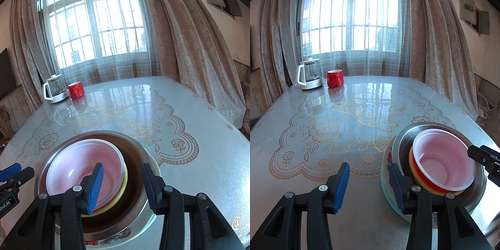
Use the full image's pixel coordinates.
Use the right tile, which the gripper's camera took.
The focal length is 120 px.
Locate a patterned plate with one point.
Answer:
(386, 169)

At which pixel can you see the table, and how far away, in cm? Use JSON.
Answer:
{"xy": [274, 154], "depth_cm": 20.9}

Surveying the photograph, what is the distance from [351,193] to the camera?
0.561 ft

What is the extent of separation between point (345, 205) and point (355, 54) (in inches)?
43.57

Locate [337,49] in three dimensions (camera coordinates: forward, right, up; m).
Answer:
(0.935, -0.349, 0.744)

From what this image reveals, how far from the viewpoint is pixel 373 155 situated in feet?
0.796

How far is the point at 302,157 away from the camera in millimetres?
217

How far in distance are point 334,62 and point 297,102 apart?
0.668 metres

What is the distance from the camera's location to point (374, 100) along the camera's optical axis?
46.7cm

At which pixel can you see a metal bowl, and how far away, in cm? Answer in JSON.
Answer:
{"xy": [403, 138], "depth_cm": 18.2}

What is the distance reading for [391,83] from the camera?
0.690 meters

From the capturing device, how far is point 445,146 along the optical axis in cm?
18.8

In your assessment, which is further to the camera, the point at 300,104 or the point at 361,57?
the point at 361,57

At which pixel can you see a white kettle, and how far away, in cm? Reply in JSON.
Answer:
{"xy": [309, 75], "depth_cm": 53.6}

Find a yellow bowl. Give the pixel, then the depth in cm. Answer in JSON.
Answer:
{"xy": [414, 163], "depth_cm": 14.3}

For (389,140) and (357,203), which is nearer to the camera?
(357,203)

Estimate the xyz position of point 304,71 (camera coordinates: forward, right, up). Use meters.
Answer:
(0.482, -0.357, 0.287)

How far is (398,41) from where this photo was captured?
930 millimetres

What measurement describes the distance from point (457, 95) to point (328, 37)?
140.5 centimetres

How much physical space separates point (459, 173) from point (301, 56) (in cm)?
125.6

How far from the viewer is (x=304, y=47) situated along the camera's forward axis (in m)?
0.771

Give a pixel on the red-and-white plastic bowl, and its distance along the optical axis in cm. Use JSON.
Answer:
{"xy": [443, 159], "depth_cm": 19.1}

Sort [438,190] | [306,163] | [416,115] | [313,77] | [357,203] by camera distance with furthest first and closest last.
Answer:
[313,77]
[416,115]
[306,163]
[357,203]
[438,190]
